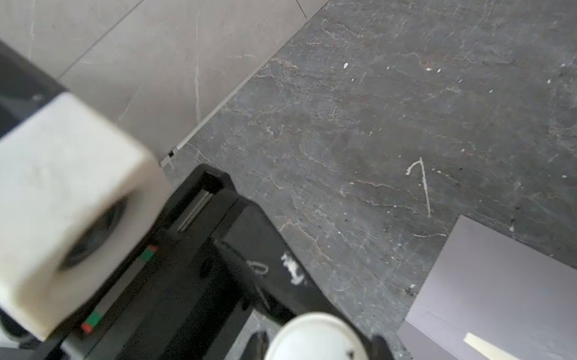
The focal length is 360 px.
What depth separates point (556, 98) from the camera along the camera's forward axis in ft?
1.145

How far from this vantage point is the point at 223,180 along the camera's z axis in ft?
0.524

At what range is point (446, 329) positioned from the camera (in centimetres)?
31.9

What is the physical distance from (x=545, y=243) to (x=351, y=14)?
43.7 cm

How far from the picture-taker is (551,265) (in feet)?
0.967

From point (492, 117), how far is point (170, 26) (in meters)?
0.516

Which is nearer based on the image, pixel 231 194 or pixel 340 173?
pixel 231 194

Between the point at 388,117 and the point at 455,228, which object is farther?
the point at 388,117

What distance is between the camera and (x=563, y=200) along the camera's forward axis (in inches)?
12.17

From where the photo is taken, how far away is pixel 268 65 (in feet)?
2.060

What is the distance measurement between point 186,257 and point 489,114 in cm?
37.1

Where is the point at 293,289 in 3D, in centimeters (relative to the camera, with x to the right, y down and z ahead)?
(0.2, 3.6, 13.2)

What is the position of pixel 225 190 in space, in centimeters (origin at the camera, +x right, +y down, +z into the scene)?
(-2.6, 0.3, 15.6)

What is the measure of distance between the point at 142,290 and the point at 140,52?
0.563 m

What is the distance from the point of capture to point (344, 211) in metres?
0.424

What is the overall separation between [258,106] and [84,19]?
0.281m

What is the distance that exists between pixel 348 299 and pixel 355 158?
0.525ft

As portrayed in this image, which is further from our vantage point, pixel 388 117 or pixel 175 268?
pixel 388 117

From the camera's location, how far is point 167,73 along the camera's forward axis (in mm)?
648

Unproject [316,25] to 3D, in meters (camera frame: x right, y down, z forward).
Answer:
(0.050, -0.259, 0.613)

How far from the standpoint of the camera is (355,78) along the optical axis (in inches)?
20.05

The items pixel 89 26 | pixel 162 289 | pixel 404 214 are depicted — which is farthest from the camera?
pixel 89 26

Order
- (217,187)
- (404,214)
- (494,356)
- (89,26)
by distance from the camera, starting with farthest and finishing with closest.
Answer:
1. (89,26)
2. (404,214)
3. (494,356)
4. (217,187)
